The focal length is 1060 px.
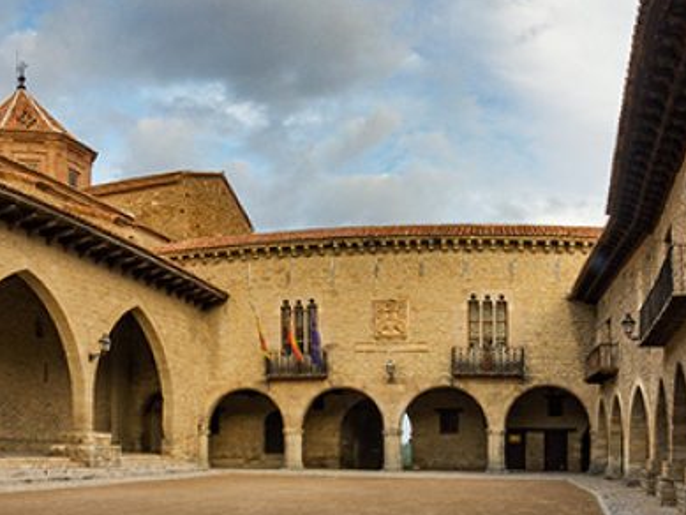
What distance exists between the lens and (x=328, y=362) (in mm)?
35808

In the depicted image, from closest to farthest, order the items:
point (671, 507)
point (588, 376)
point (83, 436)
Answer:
point (671, 507) < point (83, 436) < point (588, 376)

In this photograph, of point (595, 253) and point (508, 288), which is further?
point (508, 288)

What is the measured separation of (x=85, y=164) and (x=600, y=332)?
22.5 metres

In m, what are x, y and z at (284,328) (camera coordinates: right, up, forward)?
(-1.99, -2.40, 36.09)

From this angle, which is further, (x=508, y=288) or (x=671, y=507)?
(x=508, y=288)

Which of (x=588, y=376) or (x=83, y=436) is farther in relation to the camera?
(x=588, y=376)

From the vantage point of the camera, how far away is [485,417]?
119 feet

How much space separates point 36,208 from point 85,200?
541 inches

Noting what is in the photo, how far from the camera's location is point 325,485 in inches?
965

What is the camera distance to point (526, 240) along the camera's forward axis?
35.8 meters

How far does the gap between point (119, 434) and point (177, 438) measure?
3104 mm

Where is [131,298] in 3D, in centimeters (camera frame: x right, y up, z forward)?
(-593, -115, 2951)

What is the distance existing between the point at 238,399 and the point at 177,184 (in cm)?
968

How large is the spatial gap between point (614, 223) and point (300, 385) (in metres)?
15.3

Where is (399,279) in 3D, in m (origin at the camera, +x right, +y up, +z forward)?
(1.89, -0.72, 35.95)

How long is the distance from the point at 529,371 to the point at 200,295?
443 inches

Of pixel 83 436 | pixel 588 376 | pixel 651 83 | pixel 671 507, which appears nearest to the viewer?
pixel 651 83

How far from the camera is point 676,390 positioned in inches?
715

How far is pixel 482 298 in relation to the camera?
3593cm

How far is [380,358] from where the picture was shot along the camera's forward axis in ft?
118

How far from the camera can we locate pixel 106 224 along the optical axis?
36.9 meters

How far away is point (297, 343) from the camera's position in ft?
117
